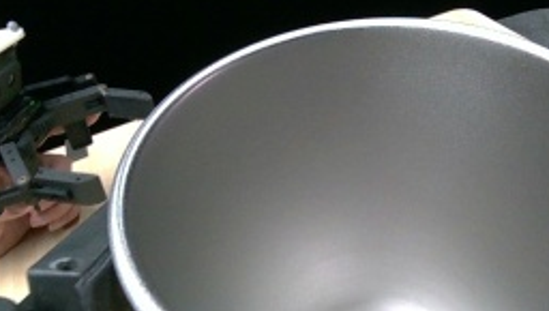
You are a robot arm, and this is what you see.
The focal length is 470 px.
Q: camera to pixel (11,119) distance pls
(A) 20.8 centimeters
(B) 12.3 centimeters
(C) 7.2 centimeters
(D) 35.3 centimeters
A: (D) 35.3 centimeters
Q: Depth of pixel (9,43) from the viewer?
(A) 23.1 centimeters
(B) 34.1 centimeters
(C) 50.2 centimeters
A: (B) 34.1 centimeters
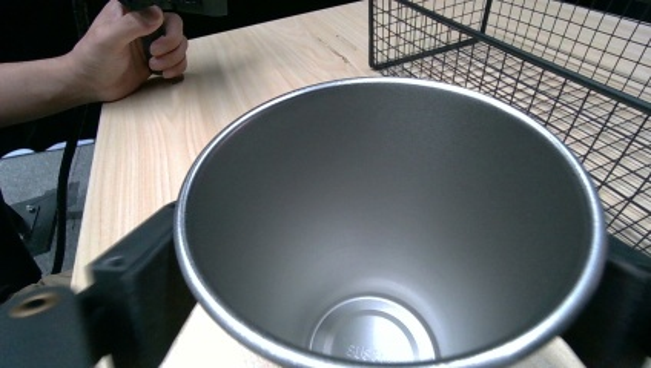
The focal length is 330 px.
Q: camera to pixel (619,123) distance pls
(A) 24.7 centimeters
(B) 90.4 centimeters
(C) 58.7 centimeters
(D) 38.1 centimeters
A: (A) 24.7 centimeters
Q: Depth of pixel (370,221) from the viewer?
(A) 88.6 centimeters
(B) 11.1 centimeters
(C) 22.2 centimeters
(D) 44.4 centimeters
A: (B) 11.1 centimeters
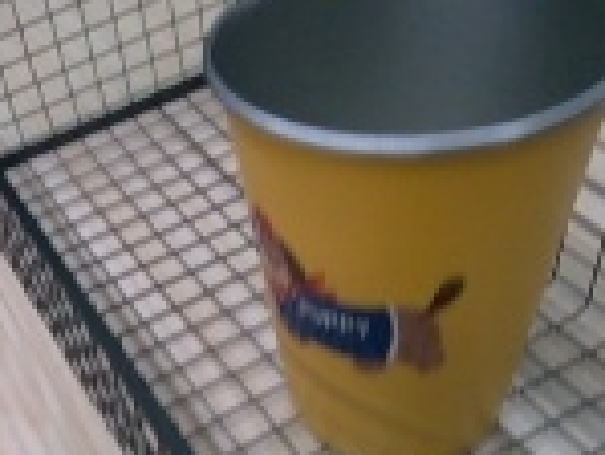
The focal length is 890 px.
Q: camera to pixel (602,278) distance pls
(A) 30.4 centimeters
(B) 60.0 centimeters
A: (A) 30.4 centimeters
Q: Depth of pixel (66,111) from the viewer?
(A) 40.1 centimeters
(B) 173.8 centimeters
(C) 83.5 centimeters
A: (A) 40.1 centimeters
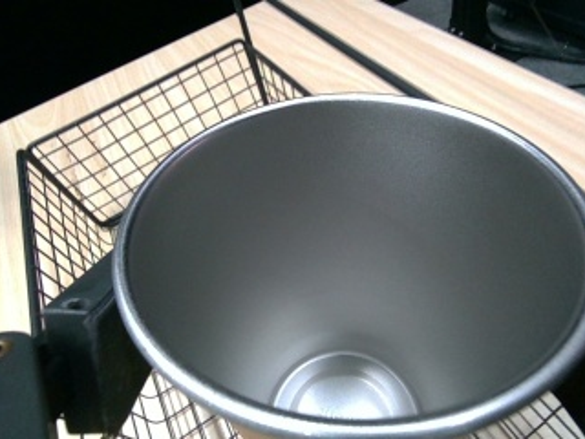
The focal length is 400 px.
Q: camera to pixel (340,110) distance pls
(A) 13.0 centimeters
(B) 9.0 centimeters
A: (B) 9.0 centimeters
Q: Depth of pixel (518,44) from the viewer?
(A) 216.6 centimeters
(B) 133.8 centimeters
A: (B) 133.8 centimeters
